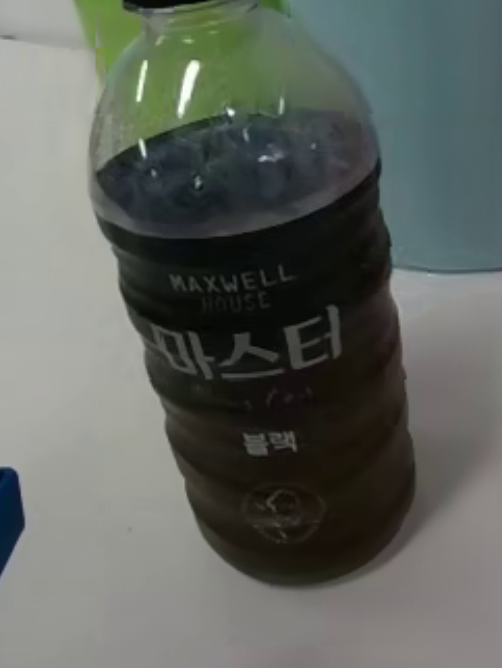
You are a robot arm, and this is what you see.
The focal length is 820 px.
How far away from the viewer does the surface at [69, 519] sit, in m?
About 0.280 m
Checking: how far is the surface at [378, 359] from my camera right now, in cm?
About 20.3 cm
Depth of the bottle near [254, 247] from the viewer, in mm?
About 168 mm
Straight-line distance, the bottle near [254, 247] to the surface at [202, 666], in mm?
About 123 mm
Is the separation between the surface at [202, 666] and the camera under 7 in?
No
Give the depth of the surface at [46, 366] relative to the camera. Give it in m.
About 0.353 m
